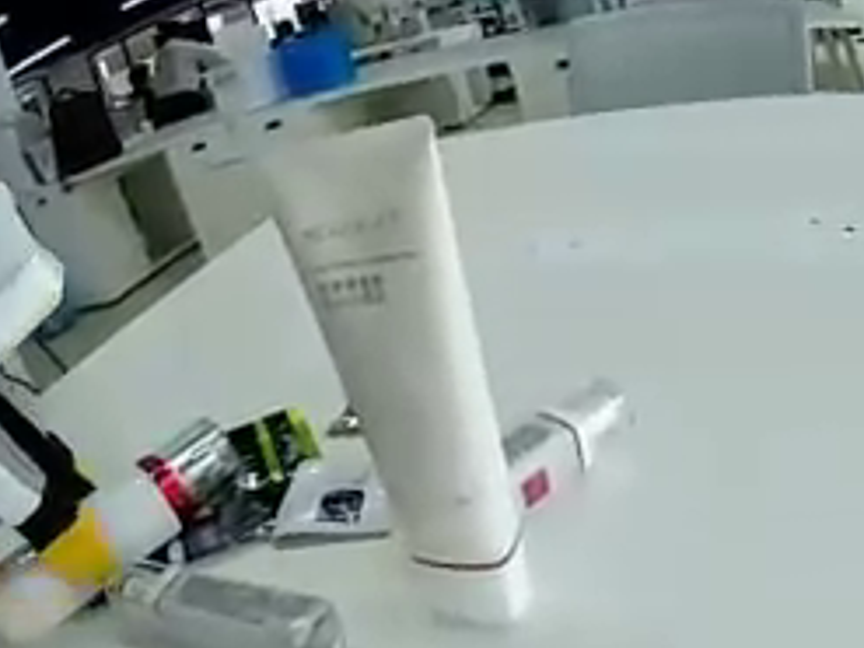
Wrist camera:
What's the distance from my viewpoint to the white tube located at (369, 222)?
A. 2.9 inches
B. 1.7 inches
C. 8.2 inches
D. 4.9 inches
C.
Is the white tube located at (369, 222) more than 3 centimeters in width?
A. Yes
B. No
A.
